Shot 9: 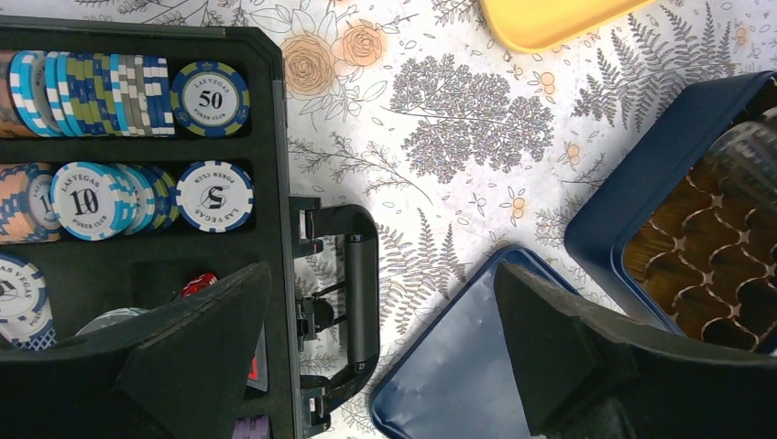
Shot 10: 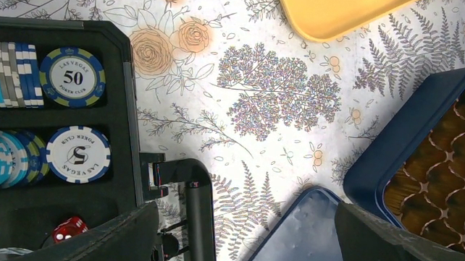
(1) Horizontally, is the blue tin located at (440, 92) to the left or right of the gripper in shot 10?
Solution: right
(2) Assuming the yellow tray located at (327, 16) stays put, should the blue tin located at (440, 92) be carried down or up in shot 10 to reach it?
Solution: up
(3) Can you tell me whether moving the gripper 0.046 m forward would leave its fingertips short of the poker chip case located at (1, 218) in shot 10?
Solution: nope
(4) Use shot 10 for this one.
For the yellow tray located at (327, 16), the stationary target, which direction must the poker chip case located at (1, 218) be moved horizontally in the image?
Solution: right
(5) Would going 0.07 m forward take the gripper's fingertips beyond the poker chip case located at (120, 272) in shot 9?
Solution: yep
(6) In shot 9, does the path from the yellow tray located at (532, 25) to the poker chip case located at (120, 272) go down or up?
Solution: down
